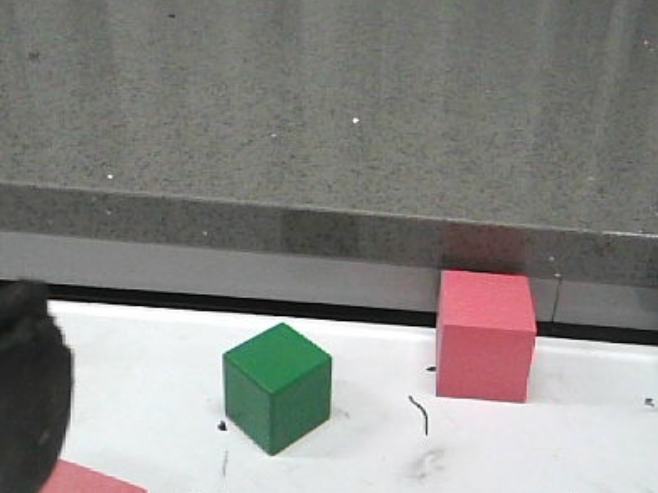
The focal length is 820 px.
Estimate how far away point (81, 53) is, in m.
0.79
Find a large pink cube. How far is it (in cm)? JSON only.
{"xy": [485, 330], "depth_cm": 51.4}
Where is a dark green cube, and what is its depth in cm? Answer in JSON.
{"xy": [276, 374], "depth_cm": 48.0}
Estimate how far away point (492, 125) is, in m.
0.70
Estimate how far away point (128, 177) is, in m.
0.58
